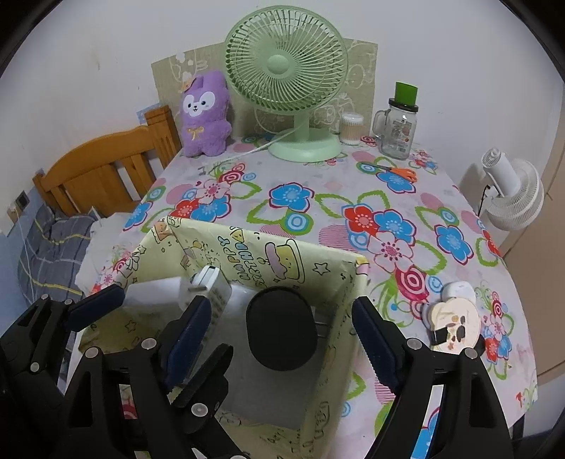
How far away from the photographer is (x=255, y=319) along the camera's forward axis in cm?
16.6

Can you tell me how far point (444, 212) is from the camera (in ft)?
1.033

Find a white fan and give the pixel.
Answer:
(512, 190)

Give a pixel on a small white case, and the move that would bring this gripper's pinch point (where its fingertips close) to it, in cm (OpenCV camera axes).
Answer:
(459, 291), offset (21.9, 2.5, 6.7)

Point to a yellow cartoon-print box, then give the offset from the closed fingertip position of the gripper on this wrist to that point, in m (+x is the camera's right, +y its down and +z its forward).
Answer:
(282, 254), offset (0.000, -0.027, 0.043)

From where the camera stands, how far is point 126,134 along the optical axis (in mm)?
479

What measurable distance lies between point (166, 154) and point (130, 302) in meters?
0.552

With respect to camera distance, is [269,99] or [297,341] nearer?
[297,341]

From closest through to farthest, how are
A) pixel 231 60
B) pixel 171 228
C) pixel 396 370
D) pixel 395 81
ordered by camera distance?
pixel 396 370
pixel 171 228
pixel 231 60
pixel 395 81

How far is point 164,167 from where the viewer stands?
57.4 centimetres

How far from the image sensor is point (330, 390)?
102mm

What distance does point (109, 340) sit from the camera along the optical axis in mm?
131

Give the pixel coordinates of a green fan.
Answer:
[286,70]

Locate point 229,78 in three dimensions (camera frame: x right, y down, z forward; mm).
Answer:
(-93, -299, 308)

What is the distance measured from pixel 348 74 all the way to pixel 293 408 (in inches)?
25.67

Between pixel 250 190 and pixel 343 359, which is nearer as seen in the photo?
pixel 343 359

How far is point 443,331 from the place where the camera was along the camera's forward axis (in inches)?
6.78

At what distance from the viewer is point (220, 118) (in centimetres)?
44.5

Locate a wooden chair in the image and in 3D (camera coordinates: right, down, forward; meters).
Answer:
[106,169], at (-0.628, -0.259, 0.563)

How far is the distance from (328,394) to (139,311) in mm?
153

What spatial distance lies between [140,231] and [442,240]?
1.672 ft

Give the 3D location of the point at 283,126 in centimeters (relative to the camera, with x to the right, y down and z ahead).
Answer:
(0.6, -31.4, 53.8)
